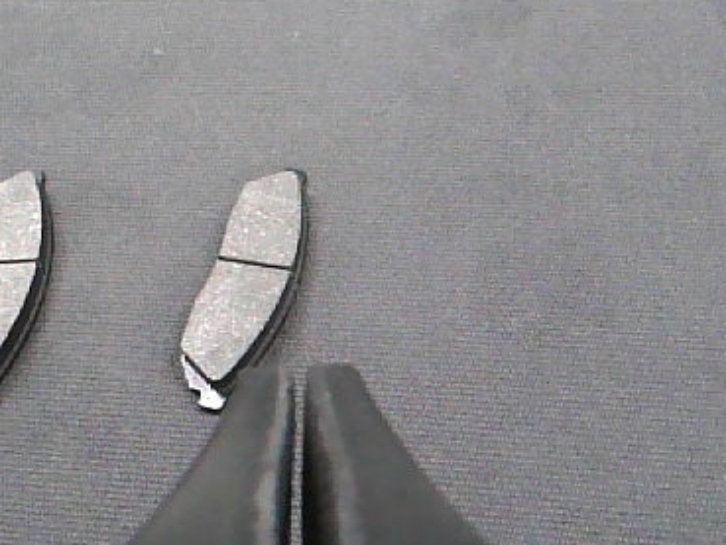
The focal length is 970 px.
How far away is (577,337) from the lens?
1.270 feet

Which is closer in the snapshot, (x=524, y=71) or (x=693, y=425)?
(x=693, y=425)

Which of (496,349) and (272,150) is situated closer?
(496,349)

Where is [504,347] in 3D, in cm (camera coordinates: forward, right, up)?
(38.7, 5.5, -2.9)

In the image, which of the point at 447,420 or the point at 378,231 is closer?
the point at 447,420

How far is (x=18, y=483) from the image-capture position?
0.372 m

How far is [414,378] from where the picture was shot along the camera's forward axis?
15.07 inches

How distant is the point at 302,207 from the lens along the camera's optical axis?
0.418 meters

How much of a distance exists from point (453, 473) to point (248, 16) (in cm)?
26.2

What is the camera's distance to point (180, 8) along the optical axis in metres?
0.504

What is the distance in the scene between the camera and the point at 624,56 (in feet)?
1.518

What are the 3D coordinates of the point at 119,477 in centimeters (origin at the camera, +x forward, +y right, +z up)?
(37.0, -9.2, -7.7)

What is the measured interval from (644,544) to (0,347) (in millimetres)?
250

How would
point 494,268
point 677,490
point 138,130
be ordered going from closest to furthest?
point 677,490 < point 494,268 < point 138,130

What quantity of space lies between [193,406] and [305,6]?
225 millimetres

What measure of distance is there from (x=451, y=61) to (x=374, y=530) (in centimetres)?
40.7

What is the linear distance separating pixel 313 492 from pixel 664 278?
0.324 m

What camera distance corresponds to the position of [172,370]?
0.391 metres

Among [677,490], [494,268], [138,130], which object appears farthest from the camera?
[138,130]

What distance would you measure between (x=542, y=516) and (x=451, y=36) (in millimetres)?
237

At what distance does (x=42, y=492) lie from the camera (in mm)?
369

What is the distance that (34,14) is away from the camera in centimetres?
51.1

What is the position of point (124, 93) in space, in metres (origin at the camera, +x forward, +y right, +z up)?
(0.475, -0.118, 0.089)
